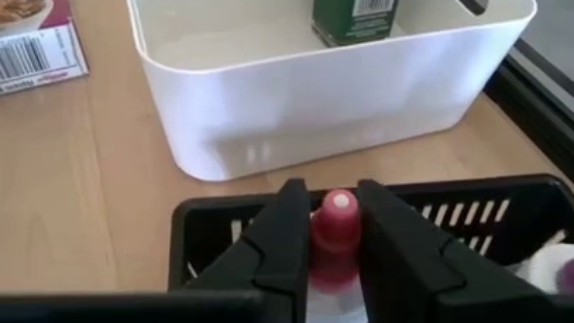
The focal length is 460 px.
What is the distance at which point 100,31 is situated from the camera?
0.313 meters

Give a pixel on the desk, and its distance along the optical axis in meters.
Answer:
(96, 210), 0.226 meters

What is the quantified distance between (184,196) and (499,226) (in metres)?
0.147

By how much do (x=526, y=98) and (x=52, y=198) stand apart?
0.269 m

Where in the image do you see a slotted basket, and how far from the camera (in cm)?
[505,217], 19.3 cm

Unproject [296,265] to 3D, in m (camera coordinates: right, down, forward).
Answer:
(0.001, 0.015, 0.068)

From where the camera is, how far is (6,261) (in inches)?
8.15

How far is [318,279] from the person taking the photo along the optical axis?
102 mm

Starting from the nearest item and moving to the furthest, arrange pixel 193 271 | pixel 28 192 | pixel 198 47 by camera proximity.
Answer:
pixel 193 271, pixel 28 192, pixel 198 47

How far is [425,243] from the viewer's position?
75 mm

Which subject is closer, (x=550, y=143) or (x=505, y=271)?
(x=505, y=271)

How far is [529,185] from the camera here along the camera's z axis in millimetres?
184

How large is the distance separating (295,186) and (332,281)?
0.022m

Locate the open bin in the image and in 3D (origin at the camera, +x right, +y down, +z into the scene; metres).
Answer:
(264, 96), at (-0.010, -0.028, 0.194)

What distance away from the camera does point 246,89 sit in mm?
187

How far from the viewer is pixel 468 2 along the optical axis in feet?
0.916

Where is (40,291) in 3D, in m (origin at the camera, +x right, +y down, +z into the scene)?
(-0.105, 0.055, 0.200)

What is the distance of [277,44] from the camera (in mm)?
310

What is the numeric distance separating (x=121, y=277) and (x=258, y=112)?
9.4 centimetres

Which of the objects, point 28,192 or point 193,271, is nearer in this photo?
point 193,271
